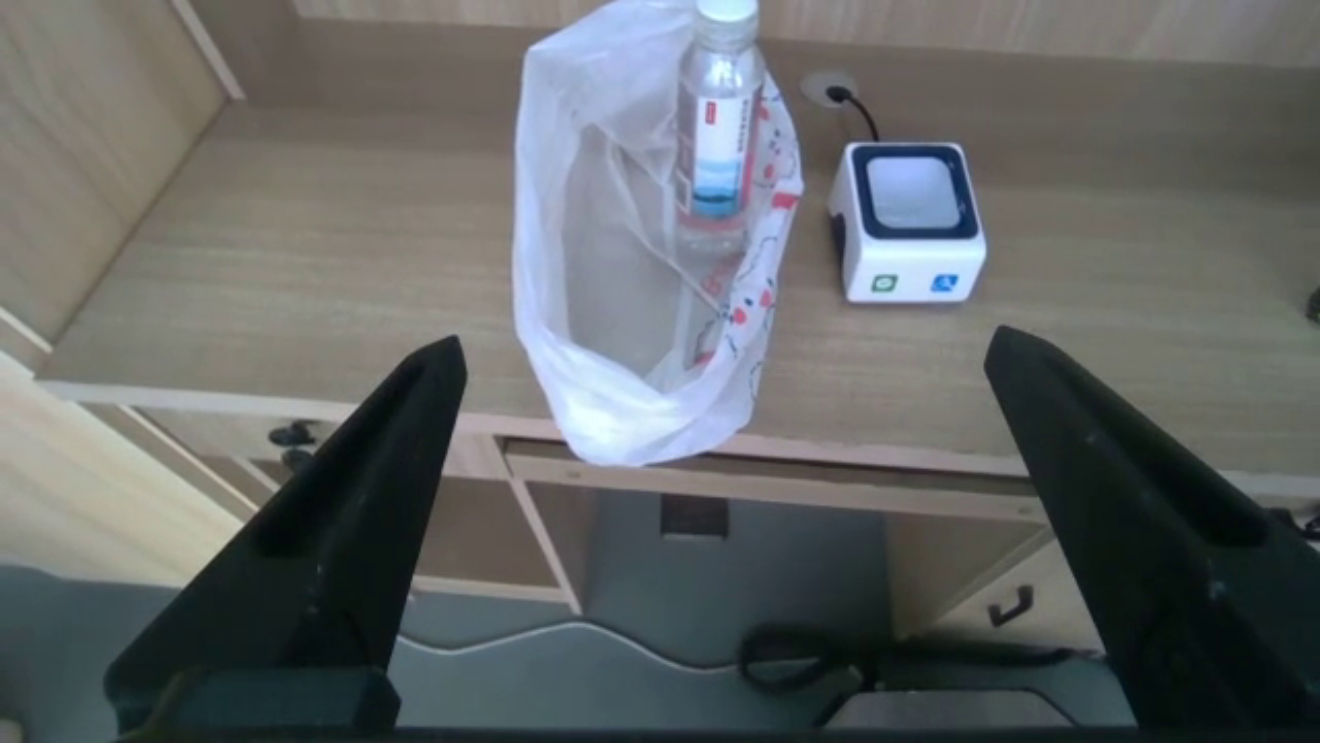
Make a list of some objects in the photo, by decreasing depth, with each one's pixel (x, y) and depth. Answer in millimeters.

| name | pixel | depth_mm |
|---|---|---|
| white plastic bag | [642, 347] | 495 |
| clear plastic bottle | [722, 73] | 413 |

